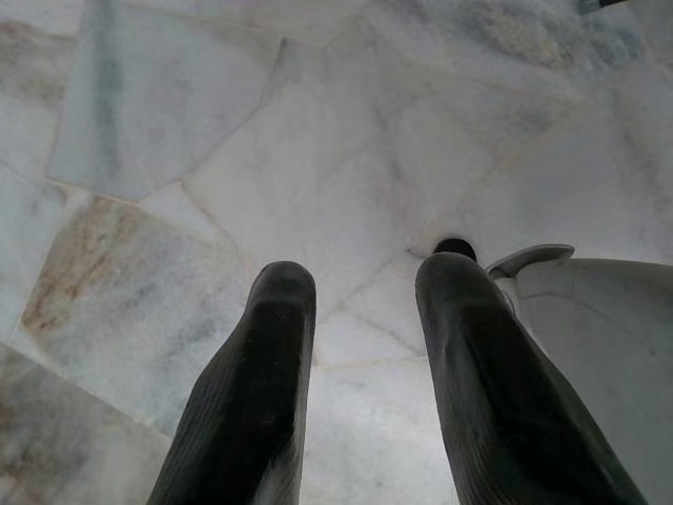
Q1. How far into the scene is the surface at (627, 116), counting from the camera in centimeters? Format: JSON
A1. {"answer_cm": 61.6}

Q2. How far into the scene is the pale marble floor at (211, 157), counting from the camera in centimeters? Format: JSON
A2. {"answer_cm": 69.8}

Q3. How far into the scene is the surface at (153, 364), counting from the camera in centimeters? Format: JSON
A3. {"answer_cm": 72.1}

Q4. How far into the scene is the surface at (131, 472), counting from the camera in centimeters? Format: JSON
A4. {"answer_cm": 73.4}

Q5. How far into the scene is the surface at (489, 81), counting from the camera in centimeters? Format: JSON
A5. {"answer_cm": 63.8}

